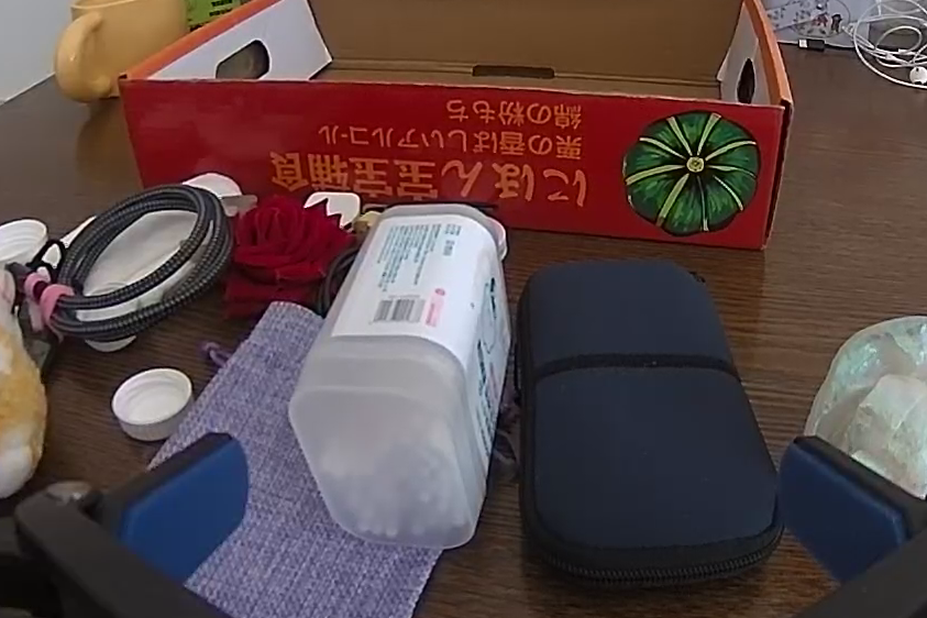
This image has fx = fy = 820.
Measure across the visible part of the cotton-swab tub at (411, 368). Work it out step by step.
Physical span ≈ 10.1 cm
Edge pixels: (372, 541), (429, 204)
Span in the image = sqrt((429 - 372)^2 + (541 - 204)^2) = 342 px
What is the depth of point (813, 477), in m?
0.114
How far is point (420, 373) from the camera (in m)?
0.193
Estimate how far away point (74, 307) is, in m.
0.295
